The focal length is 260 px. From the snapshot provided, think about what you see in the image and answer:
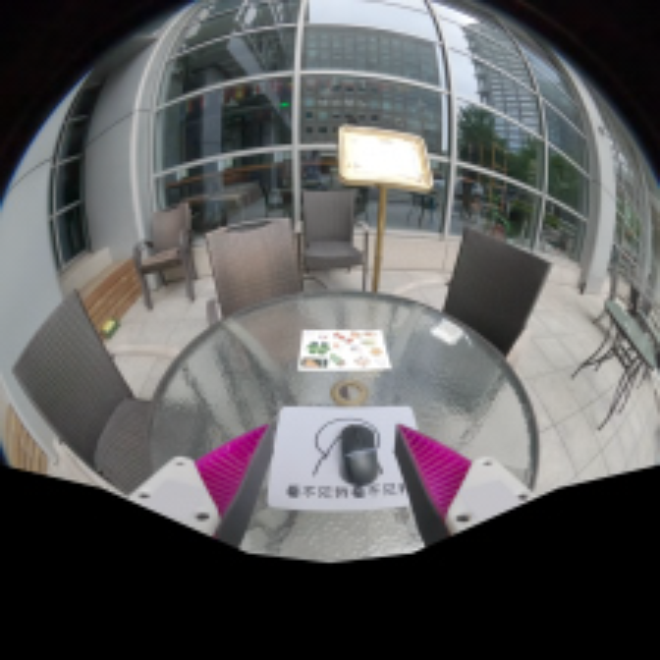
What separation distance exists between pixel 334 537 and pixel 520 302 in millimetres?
1226

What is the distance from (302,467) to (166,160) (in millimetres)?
3735

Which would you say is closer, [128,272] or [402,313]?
[402,313]

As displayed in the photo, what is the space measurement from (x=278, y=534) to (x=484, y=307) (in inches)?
50.51

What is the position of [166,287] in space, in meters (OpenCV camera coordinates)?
(-2.067, -0.528, 2.742)

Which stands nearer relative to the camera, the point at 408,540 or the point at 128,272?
the point at 408,540

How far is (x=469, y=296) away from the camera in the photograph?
1198 mm

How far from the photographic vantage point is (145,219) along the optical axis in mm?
2238

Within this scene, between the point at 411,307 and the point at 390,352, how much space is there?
247 mm

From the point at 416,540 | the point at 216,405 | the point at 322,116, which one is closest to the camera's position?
the point at 416,540

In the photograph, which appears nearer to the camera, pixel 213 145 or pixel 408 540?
pixel 408 540

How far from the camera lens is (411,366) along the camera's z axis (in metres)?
0.598

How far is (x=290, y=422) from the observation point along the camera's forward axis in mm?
471

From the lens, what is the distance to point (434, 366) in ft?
1.955

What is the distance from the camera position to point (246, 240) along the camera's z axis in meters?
1.306

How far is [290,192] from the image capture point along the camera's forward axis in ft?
8.816

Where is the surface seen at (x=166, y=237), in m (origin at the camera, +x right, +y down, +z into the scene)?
(-1.862, -1.044, 2.350)

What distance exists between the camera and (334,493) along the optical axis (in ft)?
1.159

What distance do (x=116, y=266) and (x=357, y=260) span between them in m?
2.748

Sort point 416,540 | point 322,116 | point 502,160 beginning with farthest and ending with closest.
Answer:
point 502,160 > point 322,116 > point 416,540

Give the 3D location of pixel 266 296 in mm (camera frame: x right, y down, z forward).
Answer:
(-363, -188, 1431)

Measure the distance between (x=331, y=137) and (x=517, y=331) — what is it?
99.57 inches

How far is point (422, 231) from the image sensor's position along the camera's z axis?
9.657 feet
